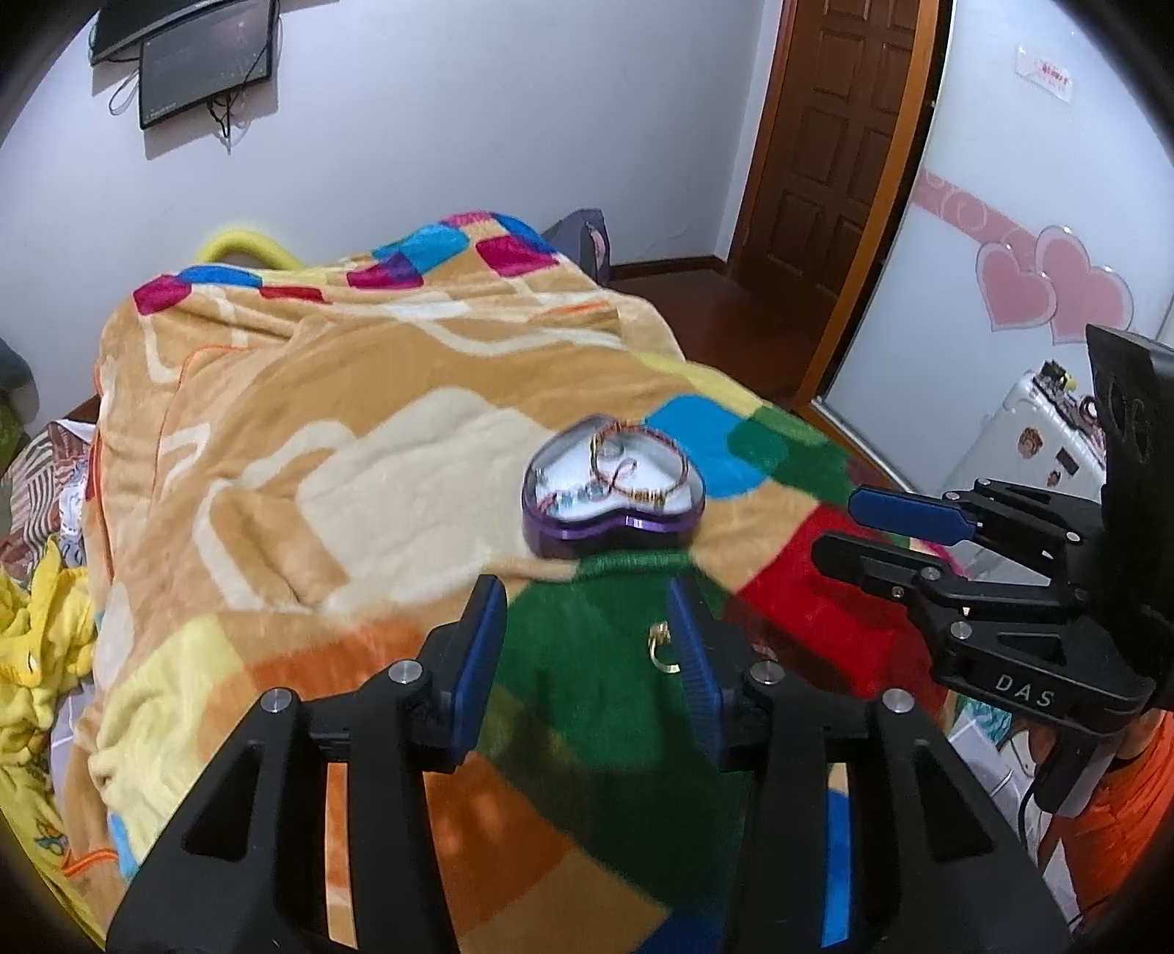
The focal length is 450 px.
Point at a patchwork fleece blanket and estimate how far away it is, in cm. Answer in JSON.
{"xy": [312, 455], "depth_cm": 27.3}
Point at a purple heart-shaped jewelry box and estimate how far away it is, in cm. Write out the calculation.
Position in the image: (572, 514)
Opposite edges: (521, 493), (700, 475)
Apparent size = √((700 − 521)² + (493 − 475)²) = 180 px
True size ≈ 10.1 cm
Depth = focal length × true size / apparent size = 450 × 10.1 / 180 = 25.2 cm
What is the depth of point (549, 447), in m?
0.27
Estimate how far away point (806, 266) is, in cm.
163.5
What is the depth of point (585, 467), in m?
0.27
